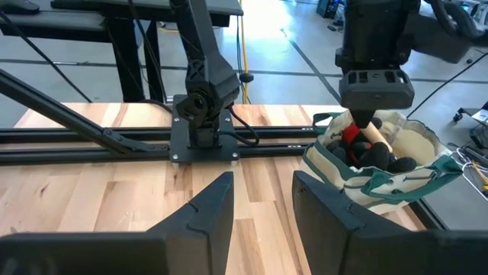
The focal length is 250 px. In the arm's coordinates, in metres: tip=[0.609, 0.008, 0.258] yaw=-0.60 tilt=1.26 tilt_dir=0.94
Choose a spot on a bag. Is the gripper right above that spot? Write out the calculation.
Bag: at (383, 191)
Spot straight below the gripper: below the image
Error right in the image ≈ 0.189 m
Error up in the image ≈ 0.133 m
Image right, in the arm's axes = (cos(yaw), sin(yaw)) = (cos(-0.60), sin(-0.60)) = (0.825, -0.565)
Image up, in the arm's axes = (-sin(yaw), cos(yaw)) = (0.565, 0.825)
Move = error right × image right + error up × image up = 0.189 × (0.825, -0.565) + 0.133 × (0.565, 0.825) = (0.231, 0.003) m
Goal = tip + move = (0.609, 0.008) + (0.231, 0.003) = (0.840, 0.011) m
Length of the move = √(0.231² + 0.003²) = 0.231 m
Lined up (within 0.02 m)? 0.231 ≥ 0.02, so no
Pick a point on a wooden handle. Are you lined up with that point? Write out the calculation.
Wooden handle: at (371, 136)
Spot straight below the gripper: below the image
Error right in the image ≈ 0.188 m
Error up in the image ≈ 0.207 m
Image right, in the arm's axes = (cos(yaw), sin(yaw)) = (cos(-0.60), sin(-0.60)) = (0.825, -0.565)
Image up, in the arm's axes = (-sin(yaw), cos(yaw)) = (0.565, 0.825)
Move = error right × image right + error up × image up = 0.188 × (0.825, -0.565) + 0.207 × (0.565, 0.825) = (0.272, 0.065) m
Goal = tip + move = (0.609, 0.008) + (0.272, 0.065) = (0.881, 0.073) m
Length of the move = √(0.272² + 0.065²) = 0.280 m
Lined up (within 0.02 m)? 0.280 ≥ 0.02, so no
